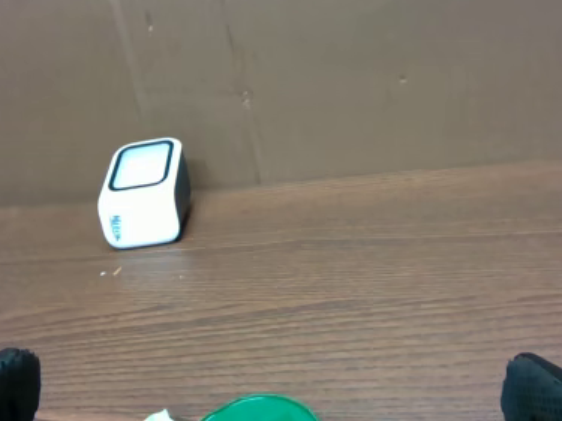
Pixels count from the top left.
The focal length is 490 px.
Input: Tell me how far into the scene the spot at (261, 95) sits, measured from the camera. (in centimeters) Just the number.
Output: 60.3
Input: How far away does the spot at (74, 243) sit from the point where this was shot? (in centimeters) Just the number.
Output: 59.5
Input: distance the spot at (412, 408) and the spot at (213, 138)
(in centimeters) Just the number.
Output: 43.9
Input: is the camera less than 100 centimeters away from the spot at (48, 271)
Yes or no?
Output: Yes
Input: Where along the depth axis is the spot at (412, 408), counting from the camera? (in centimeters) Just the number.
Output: 30.5
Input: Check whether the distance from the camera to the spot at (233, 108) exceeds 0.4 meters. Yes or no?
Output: Yes
